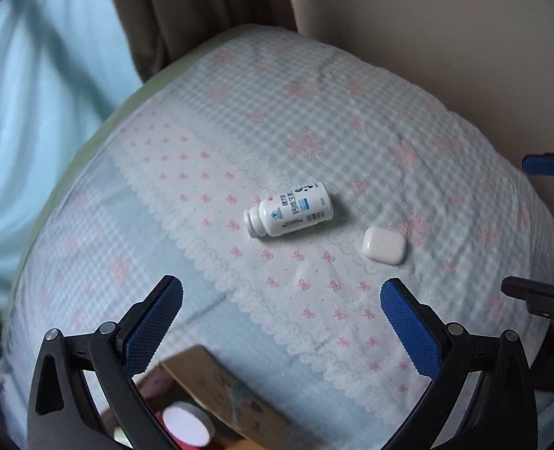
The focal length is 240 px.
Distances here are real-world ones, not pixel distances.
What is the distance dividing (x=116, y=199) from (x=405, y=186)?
0.475m

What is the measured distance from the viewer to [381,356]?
24.8cm

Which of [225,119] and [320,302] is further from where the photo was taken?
[225,119]

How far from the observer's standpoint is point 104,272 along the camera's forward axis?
1.040 ft

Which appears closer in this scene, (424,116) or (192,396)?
(192,396)

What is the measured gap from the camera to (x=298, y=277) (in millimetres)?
290

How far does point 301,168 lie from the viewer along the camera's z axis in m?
0.324

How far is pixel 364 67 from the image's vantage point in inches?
14.87

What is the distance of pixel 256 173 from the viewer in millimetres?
329

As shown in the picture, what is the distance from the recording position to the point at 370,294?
0.273 meters

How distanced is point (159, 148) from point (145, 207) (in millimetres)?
111

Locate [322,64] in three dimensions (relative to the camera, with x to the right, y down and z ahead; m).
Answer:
(0.090, -0.317, 0.379)

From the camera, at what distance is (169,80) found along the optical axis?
1.341 feet

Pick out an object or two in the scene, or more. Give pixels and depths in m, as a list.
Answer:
- white pill bottle (289, 214): 0.269 m
- small white earbud case (383, 244): 0.270 m
- cardboard box (221, 406): 0.185 m

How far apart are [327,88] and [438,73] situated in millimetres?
334

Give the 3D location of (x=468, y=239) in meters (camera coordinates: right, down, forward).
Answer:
(0.282, 0.027, 0.262)

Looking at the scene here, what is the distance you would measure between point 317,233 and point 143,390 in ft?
0.980

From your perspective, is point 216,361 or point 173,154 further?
point 173,154
